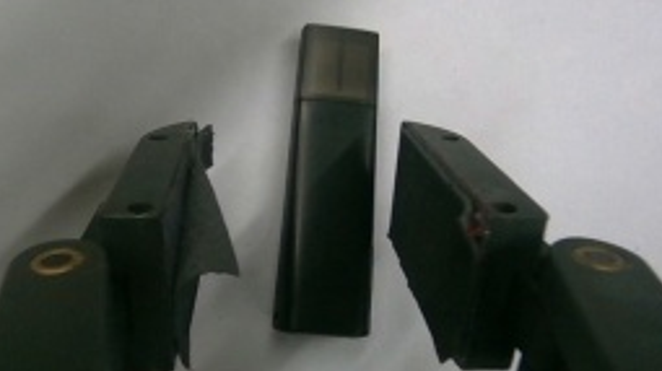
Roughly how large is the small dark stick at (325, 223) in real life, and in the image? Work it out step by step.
Real size ≈ 6.1 cm
Edge pixels: (321, 332), (333, 26)
Size in the image = √((333 - 321)² + (332 - 26)²) = 306 px
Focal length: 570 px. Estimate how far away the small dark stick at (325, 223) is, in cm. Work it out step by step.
Depth = focal length · real size / size in the image = 570 · 6.1 / 306 = 11.4 cm
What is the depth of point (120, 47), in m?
0.117
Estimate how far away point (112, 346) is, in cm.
6.4
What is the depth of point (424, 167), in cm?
9.2
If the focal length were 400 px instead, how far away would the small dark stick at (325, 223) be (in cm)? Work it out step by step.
Depth = focal length · real size / size in the image = 400 · 6.1 / 306 = 8.0 cm
